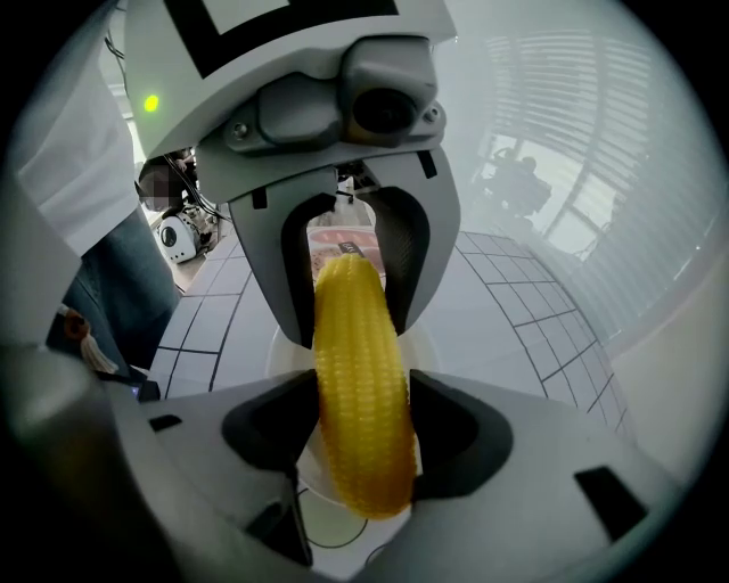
depth to the spot at pixel x=394, y=253 = 11.6 centimeters.
depth to the spot at pixel x=246, y=361 = 11.7 centimeters.
depth to the spot at pixel x=250, y=230 = 7.6 centimeters.
